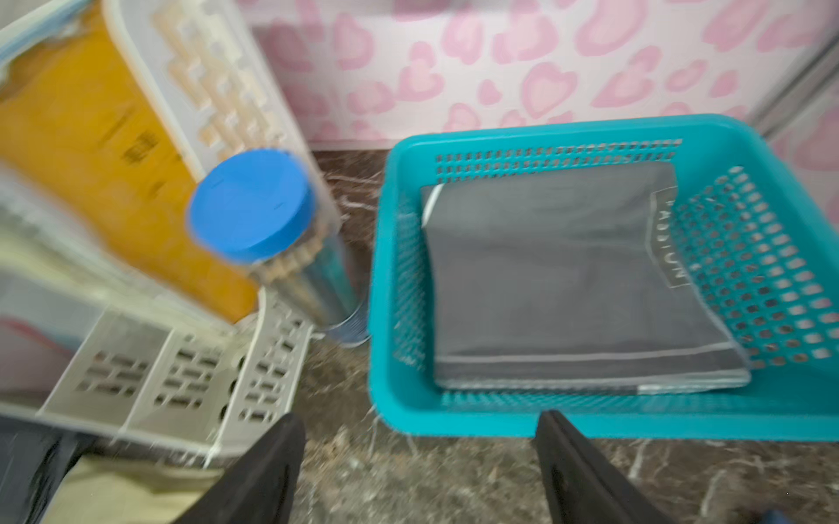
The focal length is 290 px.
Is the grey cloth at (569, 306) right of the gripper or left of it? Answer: right
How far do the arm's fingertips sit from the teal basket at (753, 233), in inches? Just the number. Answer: 14
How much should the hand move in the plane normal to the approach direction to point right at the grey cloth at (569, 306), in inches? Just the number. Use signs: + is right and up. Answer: 6, -3
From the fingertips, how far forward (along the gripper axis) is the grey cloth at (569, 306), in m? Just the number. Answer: 0.17
